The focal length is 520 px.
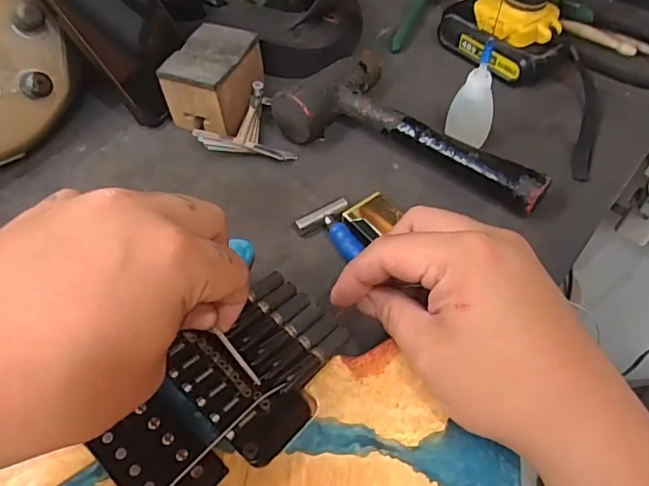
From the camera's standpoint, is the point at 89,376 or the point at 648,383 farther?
the point at 648,383

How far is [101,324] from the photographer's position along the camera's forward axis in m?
0.173

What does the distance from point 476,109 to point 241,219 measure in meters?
0.194

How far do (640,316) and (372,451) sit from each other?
0.648 metres

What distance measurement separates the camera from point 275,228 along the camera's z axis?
1.226ft

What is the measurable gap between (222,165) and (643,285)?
2.034 ft

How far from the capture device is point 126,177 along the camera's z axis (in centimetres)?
39.9

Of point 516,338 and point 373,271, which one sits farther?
point 373,271

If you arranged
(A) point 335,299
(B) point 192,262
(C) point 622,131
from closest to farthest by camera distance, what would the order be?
(B) point 192,262 → (A) point 335,299 → (C) point 622,131

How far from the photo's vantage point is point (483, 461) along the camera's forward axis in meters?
0.239

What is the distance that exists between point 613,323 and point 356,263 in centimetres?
66.7

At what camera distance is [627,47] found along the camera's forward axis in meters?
0.480

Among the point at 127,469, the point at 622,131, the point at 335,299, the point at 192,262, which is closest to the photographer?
the point at 192,262

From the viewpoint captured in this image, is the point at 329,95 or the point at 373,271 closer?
the point at 373,271

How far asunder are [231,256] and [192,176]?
195mm

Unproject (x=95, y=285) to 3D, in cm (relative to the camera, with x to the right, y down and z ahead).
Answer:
(-7.6, 1.4, 17.5)

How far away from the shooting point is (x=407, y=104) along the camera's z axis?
0.439 meters

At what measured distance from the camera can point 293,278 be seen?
1.156ft

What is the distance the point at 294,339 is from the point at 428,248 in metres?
0.086

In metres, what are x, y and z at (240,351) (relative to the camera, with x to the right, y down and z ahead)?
(-0.042, 0.055, 0.262)

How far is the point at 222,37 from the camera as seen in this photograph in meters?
0.413

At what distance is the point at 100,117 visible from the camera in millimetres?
445

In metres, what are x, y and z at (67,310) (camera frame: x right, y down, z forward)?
(-0.082, 0.022, 0.170)
